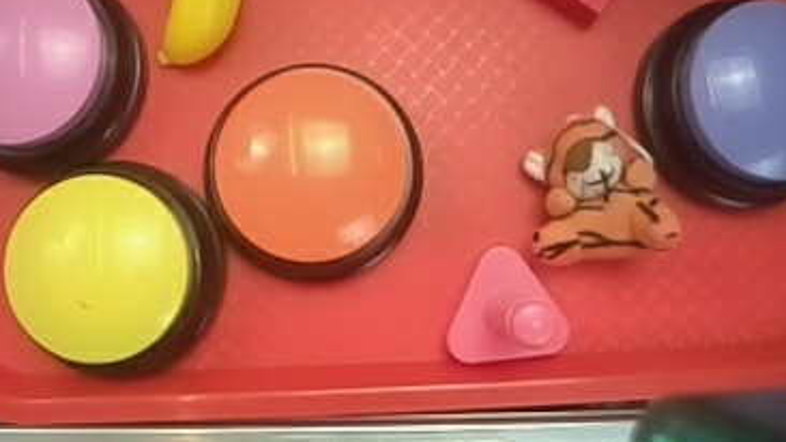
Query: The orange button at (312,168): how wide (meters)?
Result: About 0.08 meters.
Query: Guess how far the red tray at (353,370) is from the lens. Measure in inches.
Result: About 11 inches.
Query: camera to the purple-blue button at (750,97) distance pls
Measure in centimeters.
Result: About 26 centimeters.
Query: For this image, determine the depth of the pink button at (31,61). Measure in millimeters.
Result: About 260 millimeters.
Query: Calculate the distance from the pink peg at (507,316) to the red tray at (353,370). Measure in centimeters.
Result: About 7 centimeters.
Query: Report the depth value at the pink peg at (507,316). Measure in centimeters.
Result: About 25 centimeters.
